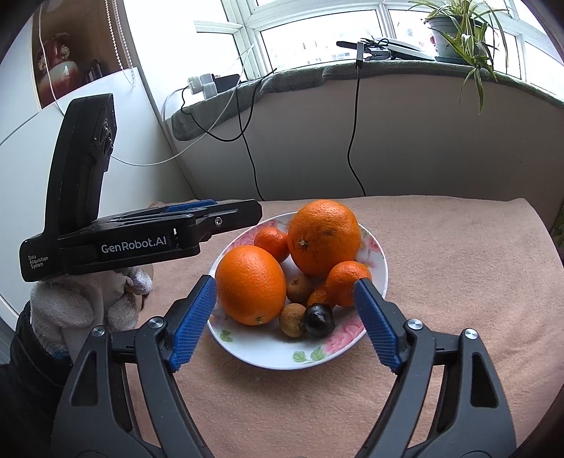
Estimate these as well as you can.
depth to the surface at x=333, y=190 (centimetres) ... 45.7
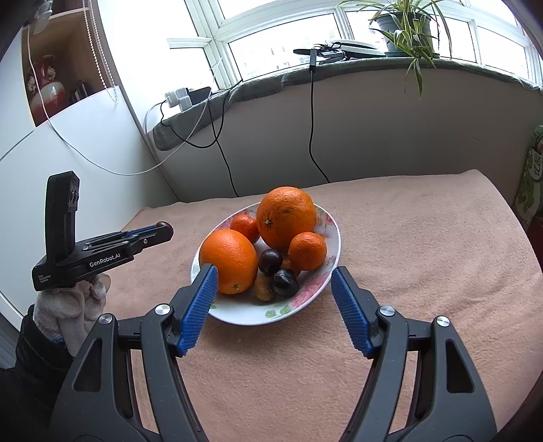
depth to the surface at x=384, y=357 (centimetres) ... 4.8
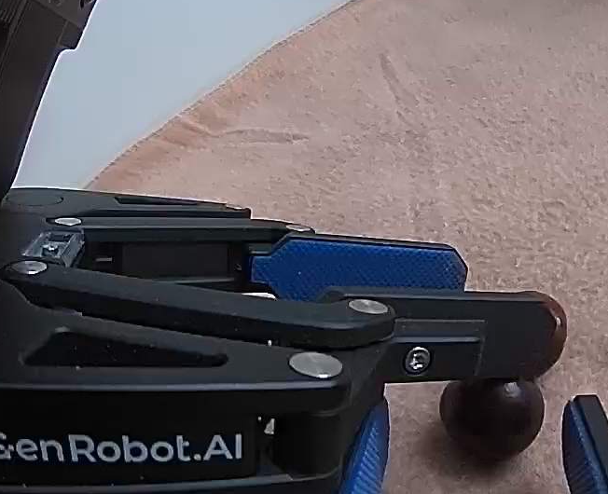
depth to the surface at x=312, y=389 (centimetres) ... 6.8
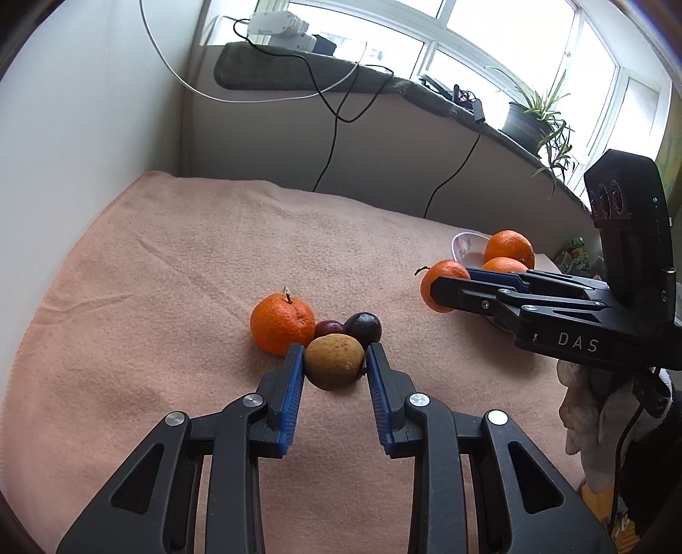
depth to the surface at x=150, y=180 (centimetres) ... 25.2
